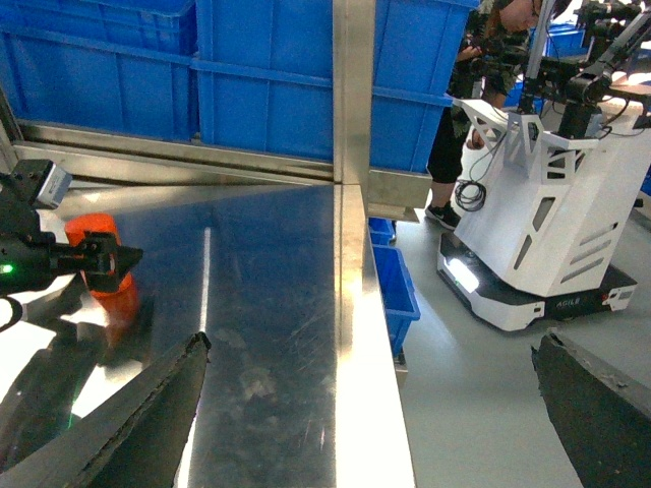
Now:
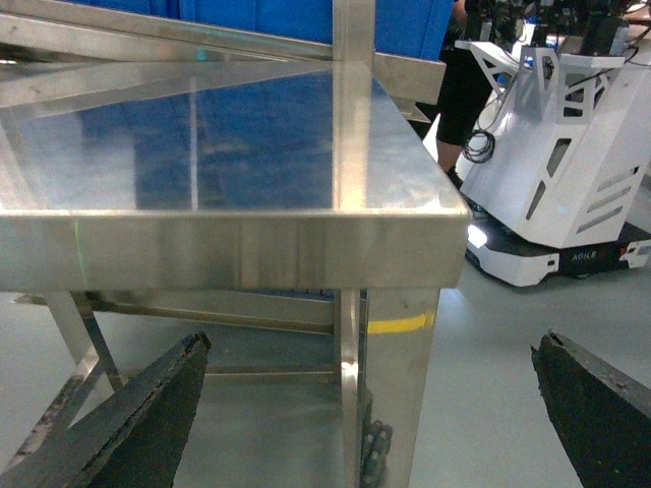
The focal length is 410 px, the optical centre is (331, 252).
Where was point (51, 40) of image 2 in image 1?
[92, 167]
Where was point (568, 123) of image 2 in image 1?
[551, 184]
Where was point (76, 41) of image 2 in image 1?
[113, 168]
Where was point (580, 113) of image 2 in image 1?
[562, 176]
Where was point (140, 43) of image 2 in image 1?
[167, 168]
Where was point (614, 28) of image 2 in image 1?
[588, 116]
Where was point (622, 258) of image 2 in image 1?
[604, 303]
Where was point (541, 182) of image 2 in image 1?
[528, 236]
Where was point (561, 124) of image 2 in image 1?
[546, 184]
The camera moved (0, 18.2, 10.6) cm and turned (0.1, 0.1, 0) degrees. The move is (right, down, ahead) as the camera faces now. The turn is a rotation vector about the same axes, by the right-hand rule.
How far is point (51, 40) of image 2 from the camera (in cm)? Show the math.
In image 1: (92, 167)
Lens distortion: small
Without the rotation = (92, 167) rotated by (-0.1, -0.1, 0) degrees = (91, 168)
Shift in y = 168 - 40 = 128 px
Pixels from centre = 168 - 252 = -84 px
Depth = (focal length × move down - pixels from centre × move ahead) / shift = (410 × 18.2 - (-84) × 10.6) / 128 = (7462 - (-890.4)) / 128 = 8352.4 / 128 = 65.3 cm
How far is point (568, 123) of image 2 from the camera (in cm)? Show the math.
In image 1: (551, 184)
Lens distortion: small
Without the rotation = (551, 184) rotated by (-0.1, -0.1, 0) degrees = (550, 185)
Shift in y = 185 - 123 = 62 px
Pixels from centre = 185 - 252 = -67 px
Depth = (focal length × move down - pixels from centre × move ahead) / shift = (410 × 18.2 - (-67) × 10.6) / 62 = (7462 - (-710.2)) / 62 = 8172.2 / 62 = 131.8 cm
